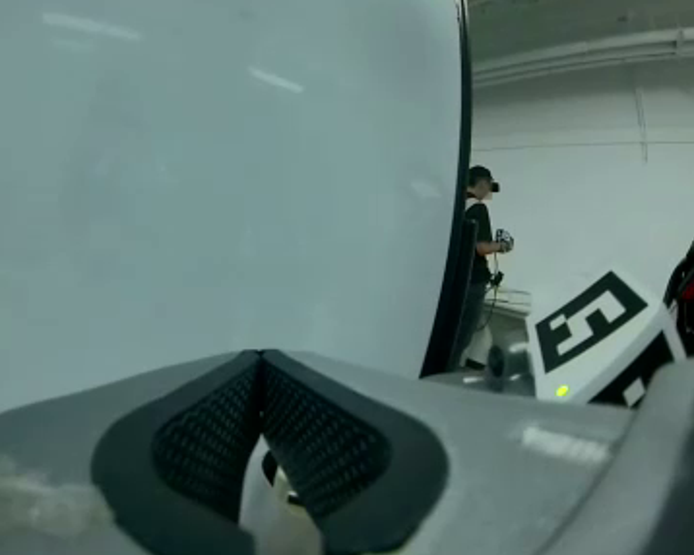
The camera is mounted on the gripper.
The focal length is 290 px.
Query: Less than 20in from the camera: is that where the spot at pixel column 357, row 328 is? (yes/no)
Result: yes
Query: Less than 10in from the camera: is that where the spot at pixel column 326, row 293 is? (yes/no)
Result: yes
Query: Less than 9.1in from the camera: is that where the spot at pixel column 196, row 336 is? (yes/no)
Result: yes
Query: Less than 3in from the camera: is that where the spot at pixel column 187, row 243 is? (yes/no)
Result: no
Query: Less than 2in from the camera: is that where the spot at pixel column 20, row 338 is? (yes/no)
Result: no
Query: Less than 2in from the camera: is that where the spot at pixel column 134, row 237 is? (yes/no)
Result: no
